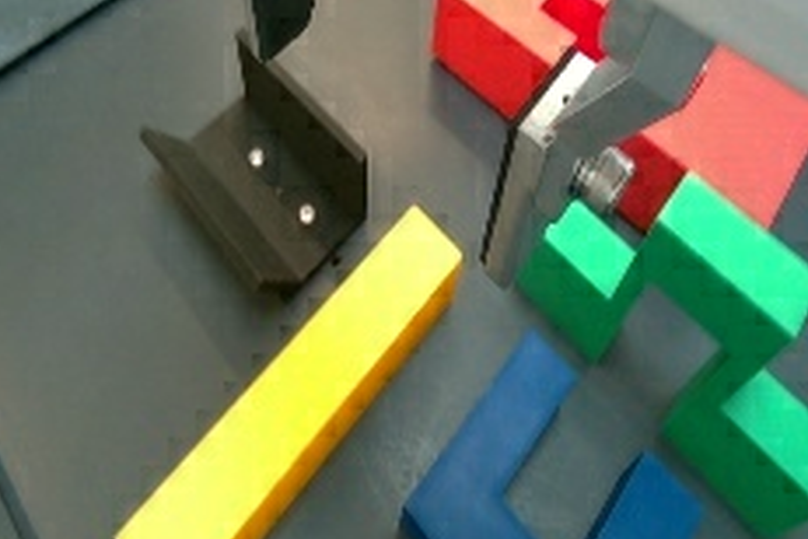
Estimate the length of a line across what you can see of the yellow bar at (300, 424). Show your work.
Real size ~ 4.6 cm
Edge pixels: (253, 387), (329, 448)
Size in the image = sqrt((329 - 253)**2 + (448 - 387)**2) = 97 px
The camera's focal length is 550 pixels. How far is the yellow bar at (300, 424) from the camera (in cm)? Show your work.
Distance from the camera = focal length * real size / size in the image = 550 * 4.6 / 97 = 26.1 cm
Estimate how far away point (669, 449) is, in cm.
29.4
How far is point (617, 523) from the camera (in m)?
0.25
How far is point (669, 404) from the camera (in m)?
0.30
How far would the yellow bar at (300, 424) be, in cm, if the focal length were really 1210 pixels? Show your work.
Distance from the camera = focal length * real size / size in the image = 1210 * 4.6 / 97 = 57.4 cm
